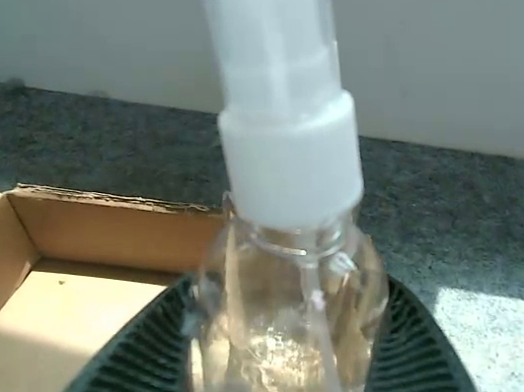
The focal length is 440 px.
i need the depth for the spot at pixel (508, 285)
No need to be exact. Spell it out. Twenty-one centimetres
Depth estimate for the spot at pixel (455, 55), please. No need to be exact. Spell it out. Twenty-five centimetres
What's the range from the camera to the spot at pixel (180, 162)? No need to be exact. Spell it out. Twenty-seven centimetres
